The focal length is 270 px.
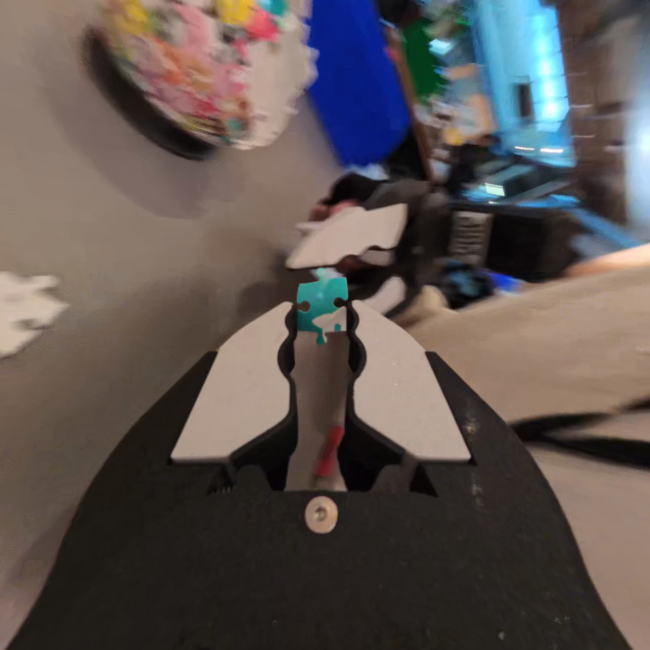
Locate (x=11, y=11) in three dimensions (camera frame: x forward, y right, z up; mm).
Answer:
(138, -159, 159)

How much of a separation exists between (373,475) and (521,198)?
5.960 meters

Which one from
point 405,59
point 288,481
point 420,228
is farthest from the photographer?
point 405,59

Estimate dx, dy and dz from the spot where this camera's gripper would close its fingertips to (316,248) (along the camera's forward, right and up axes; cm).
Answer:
(0.6, -0.3, 3.2)

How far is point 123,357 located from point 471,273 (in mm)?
3509

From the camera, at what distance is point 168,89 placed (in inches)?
5.71

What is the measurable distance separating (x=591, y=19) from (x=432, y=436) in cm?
625.4

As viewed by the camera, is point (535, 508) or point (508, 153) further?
point (508, 153)

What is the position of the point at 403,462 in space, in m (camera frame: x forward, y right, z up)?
(0.063, 0.018, -0.032)

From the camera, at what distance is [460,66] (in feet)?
7.268

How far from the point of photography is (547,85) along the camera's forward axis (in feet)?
13.433

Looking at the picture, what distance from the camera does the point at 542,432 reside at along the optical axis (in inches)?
8.71

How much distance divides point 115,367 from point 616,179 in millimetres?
5851

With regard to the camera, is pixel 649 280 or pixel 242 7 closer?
pixel 242 7

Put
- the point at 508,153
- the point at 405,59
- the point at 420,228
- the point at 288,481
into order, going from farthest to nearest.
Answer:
1. the point at 508,153
2. the point at 405,59
3. the point at 288,481
4. the point at 420,228

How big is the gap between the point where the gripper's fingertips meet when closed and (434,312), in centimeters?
26.3

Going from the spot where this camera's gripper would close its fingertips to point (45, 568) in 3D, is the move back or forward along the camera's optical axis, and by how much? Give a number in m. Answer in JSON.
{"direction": "back", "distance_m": 0.037}

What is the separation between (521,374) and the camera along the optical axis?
251mm

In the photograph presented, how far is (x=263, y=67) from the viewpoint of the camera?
141 mm

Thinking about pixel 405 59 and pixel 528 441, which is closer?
pixel 528 441

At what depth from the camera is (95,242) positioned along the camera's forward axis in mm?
145

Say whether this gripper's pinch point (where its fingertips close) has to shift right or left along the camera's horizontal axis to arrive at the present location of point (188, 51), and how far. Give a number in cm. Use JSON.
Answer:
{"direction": "left", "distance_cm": 6.3}

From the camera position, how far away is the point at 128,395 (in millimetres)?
142

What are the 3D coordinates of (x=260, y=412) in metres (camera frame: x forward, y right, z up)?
(0.072, -0.017, -0.023)

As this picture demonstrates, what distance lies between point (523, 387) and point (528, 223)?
15.1 cm

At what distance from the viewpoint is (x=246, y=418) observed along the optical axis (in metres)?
0.071

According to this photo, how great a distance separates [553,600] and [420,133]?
182.1 cm
